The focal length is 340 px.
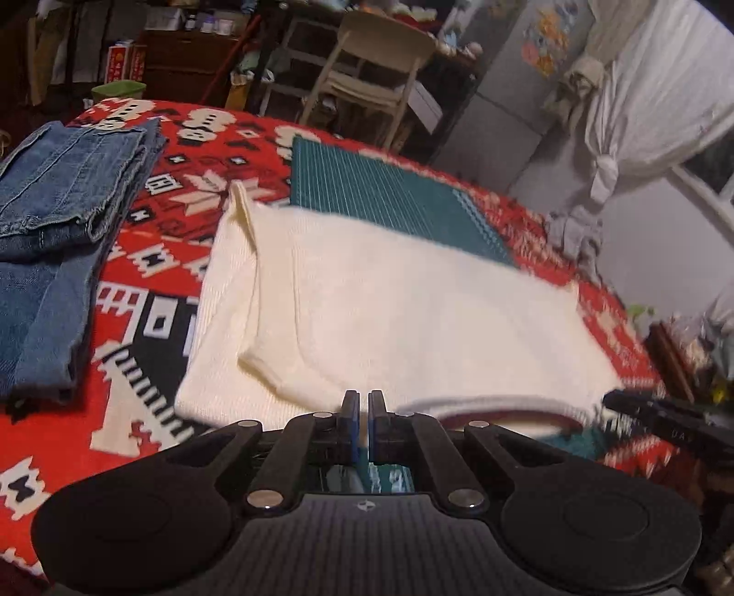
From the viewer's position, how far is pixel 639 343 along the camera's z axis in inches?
19.02

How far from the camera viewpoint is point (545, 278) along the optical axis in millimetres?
450

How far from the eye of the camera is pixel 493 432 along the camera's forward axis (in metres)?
0.088

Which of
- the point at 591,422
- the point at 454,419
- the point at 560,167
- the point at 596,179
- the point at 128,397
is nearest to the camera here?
the point at 128,397

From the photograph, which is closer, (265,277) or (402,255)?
(265,277)

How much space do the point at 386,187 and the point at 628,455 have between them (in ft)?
1.449

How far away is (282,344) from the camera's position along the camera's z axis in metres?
0.185

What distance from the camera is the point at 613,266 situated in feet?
3.929

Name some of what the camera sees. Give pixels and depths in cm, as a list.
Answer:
- sweater (367, 312): 23.2 cm
- red patterned blanket (152, 220): 22.3 cm

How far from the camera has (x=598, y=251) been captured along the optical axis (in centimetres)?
54.7

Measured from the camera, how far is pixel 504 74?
47.58 inches

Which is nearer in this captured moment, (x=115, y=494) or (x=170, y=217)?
(x=115, y=494)

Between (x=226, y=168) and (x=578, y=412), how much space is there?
0.414m

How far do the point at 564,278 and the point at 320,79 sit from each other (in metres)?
1.069

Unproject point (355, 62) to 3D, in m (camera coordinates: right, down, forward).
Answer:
(-0.062, -1.368, 1.434)

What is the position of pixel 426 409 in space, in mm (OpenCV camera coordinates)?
(35, 52, 194)

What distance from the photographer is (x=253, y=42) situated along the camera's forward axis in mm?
1131

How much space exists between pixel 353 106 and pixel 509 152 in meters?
0.852
